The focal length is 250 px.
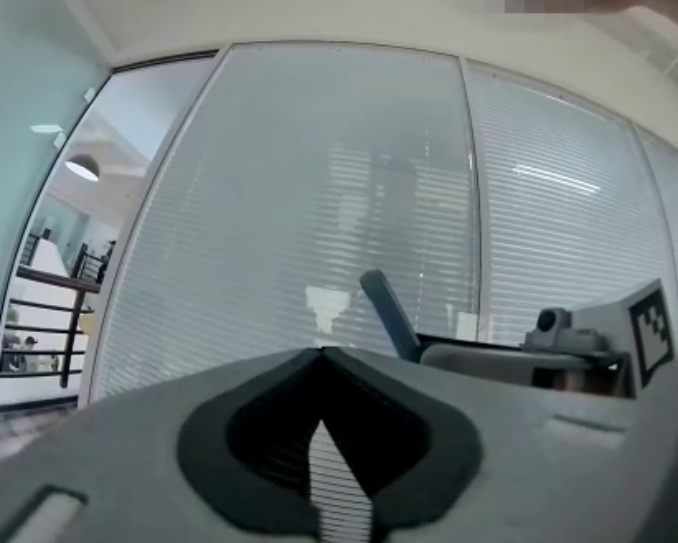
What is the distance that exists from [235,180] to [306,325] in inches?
19.85

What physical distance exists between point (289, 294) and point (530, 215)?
0.793 m

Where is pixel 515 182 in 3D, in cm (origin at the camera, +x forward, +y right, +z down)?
(71.5, 60.3, -28.0)

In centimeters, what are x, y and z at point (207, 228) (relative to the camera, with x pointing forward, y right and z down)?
(69.7, -40.7, -12.4)

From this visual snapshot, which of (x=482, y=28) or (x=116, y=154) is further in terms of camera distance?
(x=116, y=154)

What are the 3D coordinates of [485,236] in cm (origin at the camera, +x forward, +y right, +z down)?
(68.3, 43.7, -9.2)

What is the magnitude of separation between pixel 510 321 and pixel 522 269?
15.8 cm

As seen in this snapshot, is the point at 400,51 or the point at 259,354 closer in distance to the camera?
the point at 259,354

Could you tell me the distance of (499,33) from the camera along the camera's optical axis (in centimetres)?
70.3

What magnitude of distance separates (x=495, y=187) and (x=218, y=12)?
1.777 meters

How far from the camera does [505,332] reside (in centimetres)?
63.7

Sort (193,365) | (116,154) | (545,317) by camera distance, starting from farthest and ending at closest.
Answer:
1. (116,154)
2. (193,365)
3. (545,317)

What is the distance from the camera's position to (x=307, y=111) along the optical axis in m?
0.766

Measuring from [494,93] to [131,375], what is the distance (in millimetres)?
1685

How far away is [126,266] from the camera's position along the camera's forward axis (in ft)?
2.203

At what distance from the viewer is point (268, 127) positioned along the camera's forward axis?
75.7 centimetres

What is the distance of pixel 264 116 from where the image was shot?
0.765 metres

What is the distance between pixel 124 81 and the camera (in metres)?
0.964

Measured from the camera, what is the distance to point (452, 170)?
2.371 ft

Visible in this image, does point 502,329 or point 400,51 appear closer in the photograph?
point 502,329

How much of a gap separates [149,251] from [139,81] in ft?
4.243

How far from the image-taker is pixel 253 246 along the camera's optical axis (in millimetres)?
687

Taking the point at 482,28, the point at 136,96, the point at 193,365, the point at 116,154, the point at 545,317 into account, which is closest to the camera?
the point at 545,317
